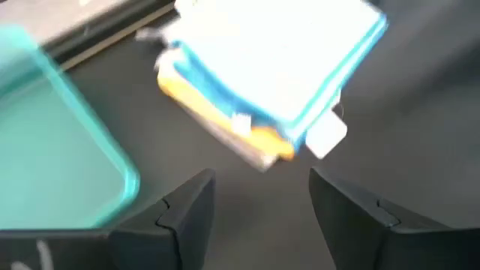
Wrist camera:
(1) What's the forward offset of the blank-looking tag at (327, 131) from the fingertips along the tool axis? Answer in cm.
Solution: 18.1 centimeters
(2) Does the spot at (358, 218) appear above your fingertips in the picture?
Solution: No
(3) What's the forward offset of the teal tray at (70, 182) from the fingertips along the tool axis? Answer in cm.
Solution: 11.8 centimeters
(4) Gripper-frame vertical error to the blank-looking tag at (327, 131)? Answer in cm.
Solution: 3.8 centimeters down
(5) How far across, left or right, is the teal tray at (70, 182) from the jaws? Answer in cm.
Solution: 18.6 centimeters to the left
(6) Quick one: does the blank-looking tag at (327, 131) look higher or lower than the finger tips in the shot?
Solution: Higher
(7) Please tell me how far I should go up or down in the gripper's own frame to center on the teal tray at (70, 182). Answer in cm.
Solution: 7.2 centimeters down
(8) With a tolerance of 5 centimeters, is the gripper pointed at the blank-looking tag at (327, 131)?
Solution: No
